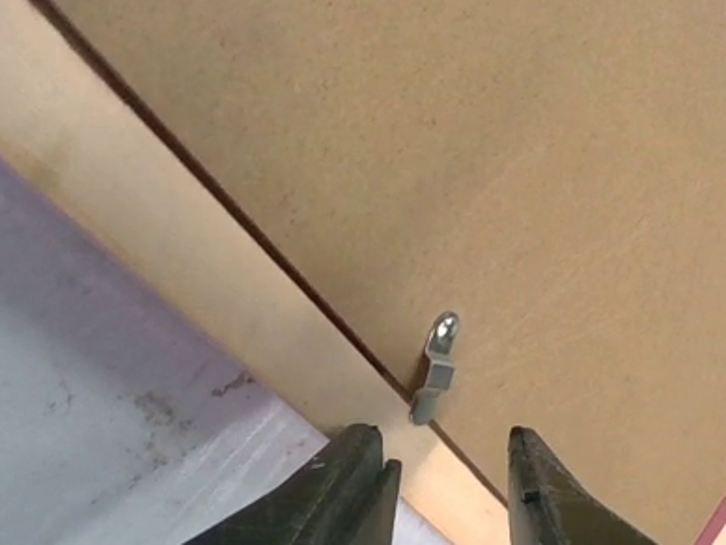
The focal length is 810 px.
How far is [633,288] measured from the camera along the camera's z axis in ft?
0.724

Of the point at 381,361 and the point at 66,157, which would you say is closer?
the point at 66,157

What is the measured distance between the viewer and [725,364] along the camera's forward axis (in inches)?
10.99

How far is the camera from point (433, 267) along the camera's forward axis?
6.56 inches

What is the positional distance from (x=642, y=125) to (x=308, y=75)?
0.330ft

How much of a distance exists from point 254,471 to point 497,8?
10.2 cm

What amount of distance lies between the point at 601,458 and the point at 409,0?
159 millimetres

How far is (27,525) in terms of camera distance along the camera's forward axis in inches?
5.45

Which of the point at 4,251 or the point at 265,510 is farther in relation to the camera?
the point at 4,251

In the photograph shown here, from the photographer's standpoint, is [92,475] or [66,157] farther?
[92,475]

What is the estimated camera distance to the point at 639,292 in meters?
0.223

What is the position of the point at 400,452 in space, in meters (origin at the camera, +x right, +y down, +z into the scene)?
(0.009, 0.040, 0.177)

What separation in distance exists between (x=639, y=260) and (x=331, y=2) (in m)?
0.124

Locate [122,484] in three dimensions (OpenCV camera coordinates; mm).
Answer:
(-42, 38, 147)

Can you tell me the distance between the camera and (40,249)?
0.125 metres

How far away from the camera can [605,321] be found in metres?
0.217

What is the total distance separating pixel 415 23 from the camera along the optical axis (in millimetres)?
144

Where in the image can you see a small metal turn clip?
[435, 370]
